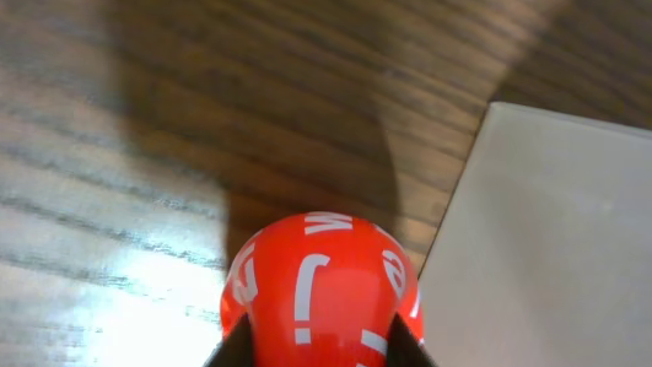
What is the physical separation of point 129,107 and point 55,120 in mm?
17

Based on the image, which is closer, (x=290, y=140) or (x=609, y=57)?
(x=290, y=140)

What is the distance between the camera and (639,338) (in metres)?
0.077

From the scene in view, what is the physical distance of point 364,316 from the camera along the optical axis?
0.261ft

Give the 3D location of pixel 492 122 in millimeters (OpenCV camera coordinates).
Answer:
(52, -19, 126)

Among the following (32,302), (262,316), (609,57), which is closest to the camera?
(262,316)

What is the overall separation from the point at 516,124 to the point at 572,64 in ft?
0.133

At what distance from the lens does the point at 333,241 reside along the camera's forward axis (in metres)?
0.089

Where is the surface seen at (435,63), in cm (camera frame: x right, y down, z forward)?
(3.2, -3.6, 12.0)

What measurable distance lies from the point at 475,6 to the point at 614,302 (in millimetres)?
85

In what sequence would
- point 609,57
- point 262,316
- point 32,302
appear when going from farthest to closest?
point 609,57, point 32,302, point 262,316

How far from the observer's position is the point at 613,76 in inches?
5.64

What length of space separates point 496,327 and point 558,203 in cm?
3.7

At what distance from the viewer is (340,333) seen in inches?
3.04

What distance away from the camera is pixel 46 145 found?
9.4 centimetres

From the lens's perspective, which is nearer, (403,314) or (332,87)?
(403,314)

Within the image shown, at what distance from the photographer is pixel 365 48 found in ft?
0.367

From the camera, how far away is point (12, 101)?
8.9 cm

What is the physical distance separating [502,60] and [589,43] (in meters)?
0.034

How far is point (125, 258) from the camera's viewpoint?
0.109 m

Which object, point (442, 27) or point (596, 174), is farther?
point (442, 27)

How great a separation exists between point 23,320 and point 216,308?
0.172ft

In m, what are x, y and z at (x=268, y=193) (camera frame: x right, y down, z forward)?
(-0.017, 0.003, 0.116)
